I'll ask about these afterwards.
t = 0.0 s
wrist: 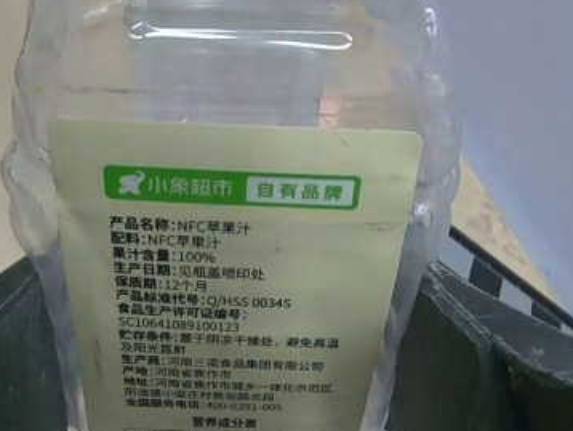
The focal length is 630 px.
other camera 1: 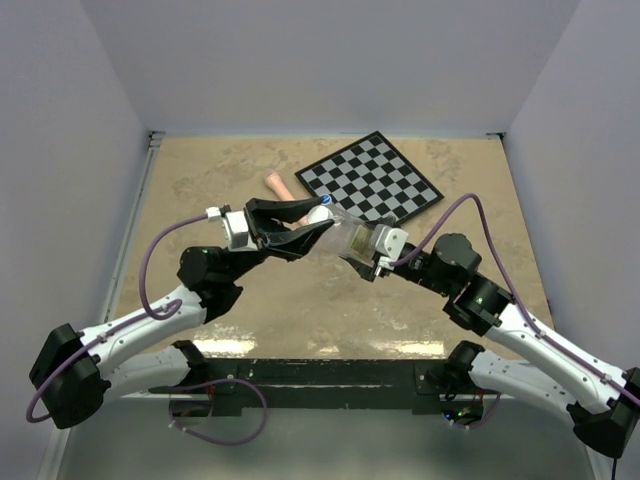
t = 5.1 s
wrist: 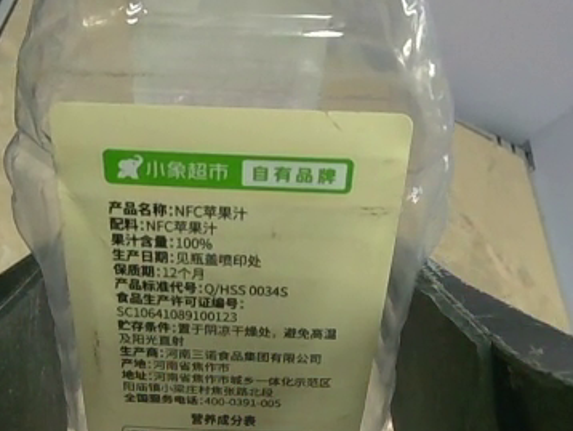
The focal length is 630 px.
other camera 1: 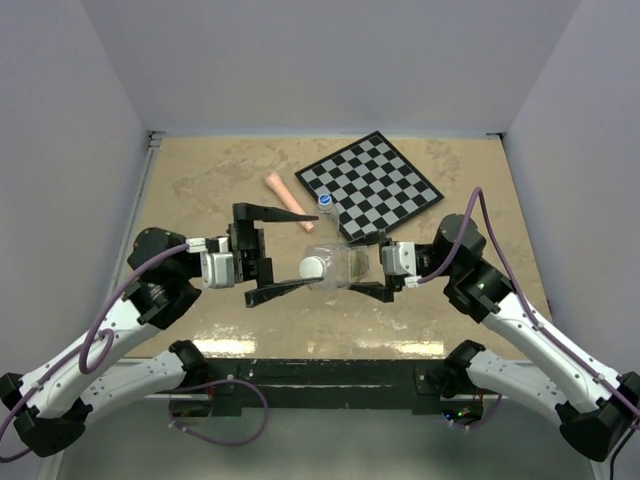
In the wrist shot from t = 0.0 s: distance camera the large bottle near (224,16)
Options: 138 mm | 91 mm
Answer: 91 mm
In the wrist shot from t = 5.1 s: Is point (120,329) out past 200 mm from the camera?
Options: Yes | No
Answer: No
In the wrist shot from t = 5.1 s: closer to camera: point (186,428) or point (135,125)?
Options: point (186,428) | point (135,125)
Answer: point (135,125)
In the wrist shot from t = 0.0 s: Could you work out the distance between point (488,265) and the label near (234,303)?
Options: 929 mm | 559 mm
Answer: 559 mm
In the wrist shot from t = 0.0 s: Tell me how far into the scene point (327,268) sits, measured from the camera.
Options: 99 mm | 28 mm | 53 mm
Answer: 99 mm
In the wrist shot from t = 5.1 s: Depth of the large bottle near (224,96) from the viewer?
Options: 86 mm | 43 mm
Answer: 86 mm
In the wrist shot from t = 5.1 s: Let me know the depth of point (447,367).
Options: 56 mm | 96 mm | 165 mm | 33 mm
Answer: 96 mm
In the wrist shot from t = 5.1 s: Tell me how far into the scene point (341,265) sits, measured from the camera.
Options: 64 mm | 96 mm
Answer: 96 mm
